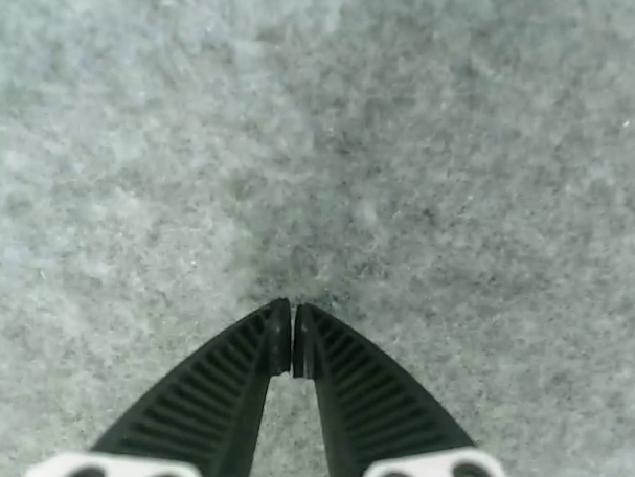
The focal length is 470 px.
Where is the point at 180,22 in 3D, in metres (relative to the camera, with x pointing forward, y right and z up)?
(0.109, -0.032, 0.050)

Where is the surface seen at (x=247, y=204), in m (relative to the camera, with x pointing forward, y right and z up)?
(0.120, -0.018, 0.009)

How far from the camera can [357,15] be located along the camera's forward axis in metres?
0.109

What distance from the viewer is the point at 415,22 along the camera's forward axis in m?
0.109

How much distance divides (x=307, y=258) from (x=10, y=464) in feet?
0.363

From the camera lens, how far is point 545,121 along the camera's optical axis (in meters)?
0.114

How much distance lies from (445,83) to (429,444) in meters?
0.079

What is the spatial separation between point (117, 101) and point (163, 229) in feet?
0.107

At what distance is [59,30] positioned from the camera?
0.362 ft

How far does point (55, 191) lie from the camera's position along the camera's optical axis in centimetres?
12.1

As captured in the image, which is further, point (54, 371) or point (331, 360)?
point (54, 371)

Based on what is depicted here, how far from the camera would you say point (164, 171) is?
118 millimetres

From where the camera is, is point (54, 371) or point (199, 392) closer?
point (199, 392)

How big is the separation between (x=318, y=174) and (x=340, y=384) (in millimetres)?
50

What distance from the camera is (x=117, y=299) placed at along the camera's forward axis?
128 mm

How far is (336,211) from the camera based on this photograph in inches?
4.73

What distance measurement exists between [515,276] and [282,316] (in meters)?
0.061

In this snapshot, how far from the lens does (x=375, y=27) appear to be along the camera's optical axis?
0.359ft

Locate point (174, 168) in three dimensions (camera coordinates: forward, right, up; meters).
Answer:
(0.118, -0.036, 0.017)

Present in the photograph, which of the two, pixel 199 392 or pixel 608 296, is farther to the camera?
pixel 608 296
